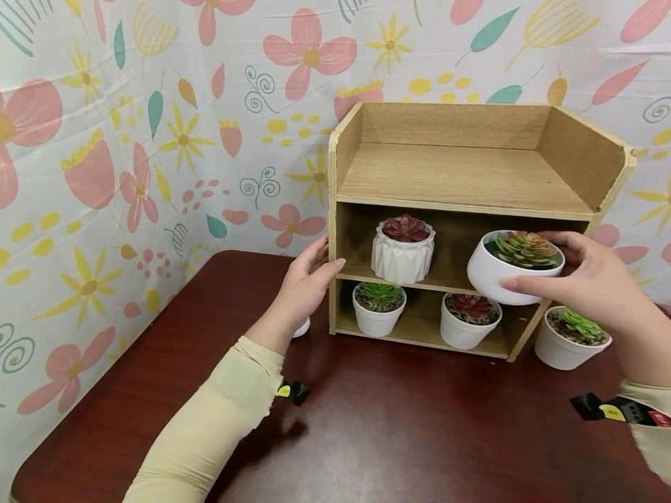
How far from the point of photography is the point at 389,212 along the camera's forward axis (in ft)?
2.169

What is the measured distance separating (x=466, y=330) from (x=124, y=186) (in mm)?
584

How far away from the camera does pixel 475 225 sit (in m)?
0.650

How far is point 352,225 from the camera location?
2.061ft

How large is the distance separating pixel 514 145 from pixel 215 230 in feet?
2.198

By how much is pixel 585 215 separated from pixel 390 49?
396mm

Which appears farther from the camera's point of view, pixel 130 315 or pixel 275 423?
pixel 130 315

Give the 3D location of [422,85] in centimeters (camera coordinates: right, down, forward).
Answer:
(14.7, -31.1, 56.2)

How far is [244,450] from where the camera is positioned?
459 millimetres

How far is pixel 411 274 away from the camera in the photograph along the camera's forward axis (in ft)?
1.593

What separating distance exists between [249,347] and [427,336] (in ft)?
1.132

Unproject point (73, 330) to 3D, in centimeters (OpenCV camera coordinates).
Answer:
(-35.3, 11.8, 43.7)

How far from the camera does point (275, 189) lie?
72.2cm

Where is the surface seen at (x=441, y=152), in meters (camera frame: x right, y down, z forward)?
(0.184, -0.192, 0.582)

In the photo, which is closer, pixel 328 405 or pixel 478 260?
pixel 478 260

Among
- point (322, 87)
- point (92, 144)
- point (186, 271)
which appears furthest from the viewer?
point (186, 271)

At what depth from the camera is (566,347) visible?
53.2cm

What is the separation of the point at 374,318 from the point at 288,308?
198 mm

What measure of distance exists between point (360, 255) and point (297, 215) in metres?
0.255

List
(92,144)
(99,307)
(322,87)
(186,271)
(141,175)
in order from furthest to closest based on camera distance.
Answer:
1. (186,271)
2. (322,87)
3. (141,175)
4. (99,307)
5. (92,144)

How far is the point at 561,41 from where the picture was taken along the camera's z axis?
49.4 cm

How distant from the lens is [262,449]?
0.457m
